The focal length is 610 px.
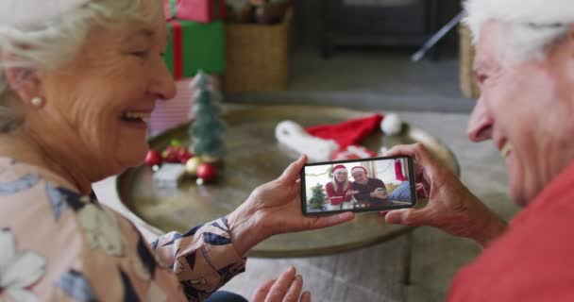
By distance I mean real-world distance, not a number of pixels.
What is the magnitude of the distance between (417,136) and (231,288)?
0.86 metres

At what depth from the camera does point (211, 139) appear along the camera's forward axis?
1.99 metres

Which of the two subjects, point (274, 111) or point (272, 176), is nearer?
point (272, 176)

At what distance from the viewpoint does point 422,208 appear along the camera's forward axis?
1215 millimetres

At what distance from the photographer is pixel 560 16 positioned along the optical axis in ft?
2.56

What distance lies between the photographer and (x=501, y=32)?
869mm

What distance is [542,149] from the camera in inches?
31.9

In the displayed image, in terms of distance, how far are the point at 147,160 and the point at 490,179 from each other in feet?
4.58

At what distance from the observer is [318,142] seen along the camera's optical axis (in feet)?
6.82

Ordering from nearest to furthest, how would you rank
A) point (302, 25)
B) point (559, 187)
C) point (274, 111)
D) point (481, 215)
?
point (559, 187), point (481, 215), point (274, 111), point (302, 25)

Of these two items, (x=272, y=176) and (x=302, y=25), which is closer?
(x=272, y=176)

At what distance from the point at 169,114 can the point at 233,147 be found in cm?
82

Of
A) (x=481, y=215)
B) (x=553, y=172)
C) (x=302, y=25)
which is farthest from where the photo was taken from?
(x=302, y=25)

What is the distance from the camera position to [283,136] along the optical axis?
216 centimetres

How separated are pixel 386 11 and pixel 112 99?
284 cm

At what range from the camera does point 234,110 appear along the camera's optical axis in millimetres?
2402

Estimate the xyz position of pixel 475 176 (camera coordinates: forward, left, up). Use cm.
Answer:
(254, -79, -11)

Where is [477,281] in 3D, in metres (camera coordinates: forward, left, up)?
(0.64, -0.20, -0.14)

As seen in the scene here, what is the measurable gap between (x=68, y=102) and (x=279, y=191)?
1.61ft

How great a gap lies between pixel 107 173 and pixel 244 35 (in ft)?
7.47

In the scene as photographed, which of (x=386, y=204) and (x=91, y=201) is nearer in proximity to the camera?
(x=91, y=201)

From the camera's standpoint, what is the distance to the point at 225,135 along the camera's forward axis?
7.36 feet

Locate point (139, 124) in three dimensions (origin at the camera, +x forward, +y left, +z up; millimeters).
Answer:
(1014, 246, 45)
